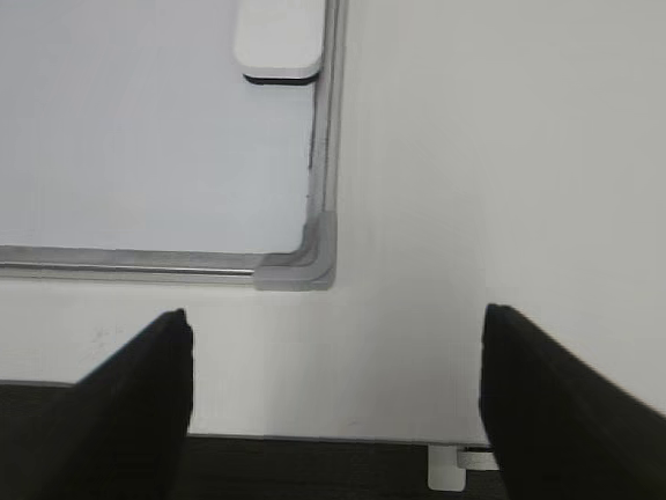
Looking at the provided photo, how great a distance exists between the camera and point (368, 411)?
30.9 cm

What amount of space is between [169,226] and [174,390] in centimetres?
25.8

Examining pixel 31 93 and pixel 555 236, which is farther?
pixel 31 93

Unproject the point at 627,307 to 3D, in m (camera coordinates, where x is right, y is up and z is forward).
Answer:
(0.169, -0.033, 0.328)

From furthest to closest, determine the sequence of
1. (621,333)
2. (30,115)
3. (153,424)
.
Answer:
(30,115) > (621,333) > (153,424)

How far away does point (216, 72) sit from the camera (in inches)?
15.96

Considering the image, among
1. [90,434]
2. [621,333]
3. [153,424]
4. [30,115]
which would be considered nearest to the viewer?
[90,434]

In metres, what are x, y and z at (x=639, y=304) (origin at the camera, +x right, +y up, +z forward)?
(0.177, -0.031, 0.329)

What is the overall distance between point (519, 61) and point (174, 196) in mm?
262

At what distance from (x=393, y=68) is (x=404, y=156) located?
77mm

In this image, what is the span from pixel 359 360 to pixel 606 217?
179 millimetres

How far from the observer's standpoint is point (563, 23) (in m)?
0.42

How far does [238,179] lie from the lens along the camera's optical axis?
36.6cm

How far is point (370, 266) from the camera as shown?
34.4 centimetres

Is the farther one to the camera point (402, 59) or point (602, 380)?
point (402, 59)

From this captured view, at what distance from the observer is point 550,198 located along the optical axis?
36.0cm

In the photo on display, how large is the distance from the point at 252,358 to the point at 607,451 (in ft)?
0.88

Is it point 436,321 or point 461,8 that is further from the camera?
point 461,8

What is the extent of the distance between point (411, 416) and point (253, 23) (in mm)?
284

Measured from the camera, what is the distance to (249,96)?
395 mm

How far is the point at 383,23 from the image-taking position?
42.8 cm

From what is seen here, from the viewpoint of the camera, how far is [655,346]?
318 millimetres

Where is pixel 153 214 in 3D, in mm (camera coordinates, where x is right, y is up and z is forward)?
(-112, 22, 357)
